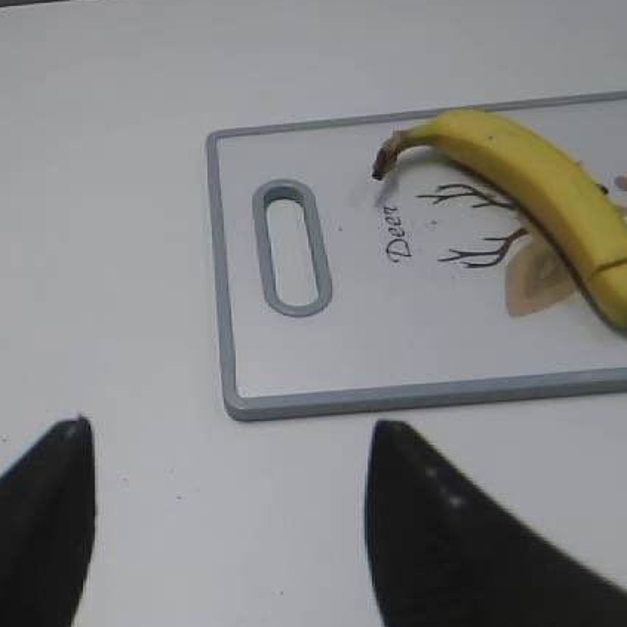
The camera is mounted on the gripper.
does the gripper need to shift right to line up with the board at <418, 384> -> Yep
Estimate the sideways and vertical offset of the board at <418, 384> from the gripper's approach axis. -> Right by 10.2 centimetres, down by 11.2 centimetres
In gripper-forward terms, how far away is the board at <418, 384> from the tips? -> 23.6 centimetres
